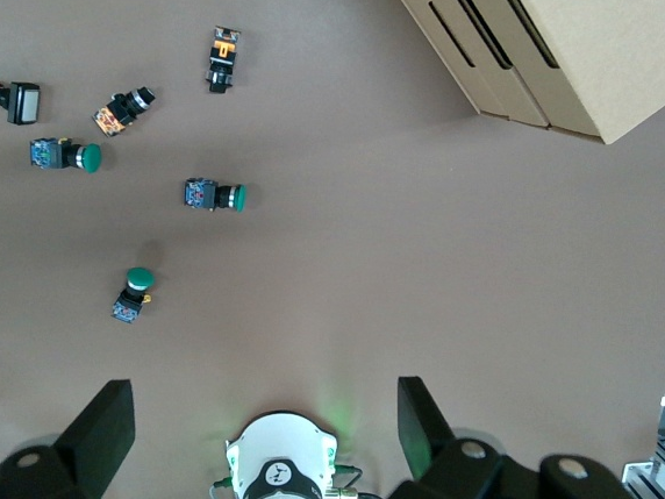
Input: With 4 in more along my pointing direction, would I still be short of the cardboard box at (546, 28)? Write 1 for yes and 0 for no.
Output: 1
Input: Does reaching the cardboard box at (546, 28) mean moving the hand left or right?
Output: right
